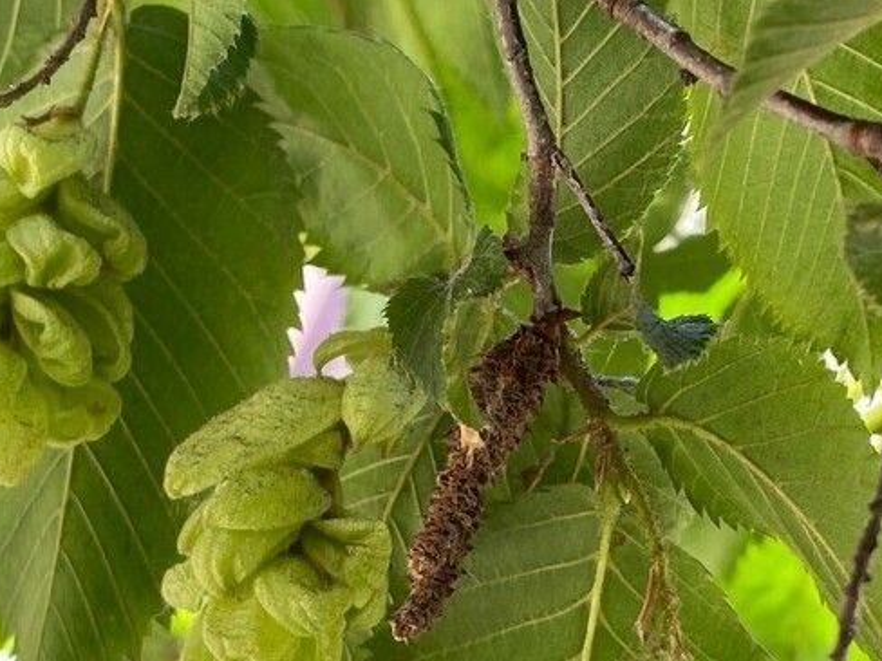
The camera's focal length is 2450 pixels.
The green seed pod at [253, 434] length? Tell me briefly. That's around 0.022 m.
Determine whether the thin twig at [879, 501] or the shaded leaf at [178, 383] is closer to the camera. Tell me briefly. The thin twig, it seems.
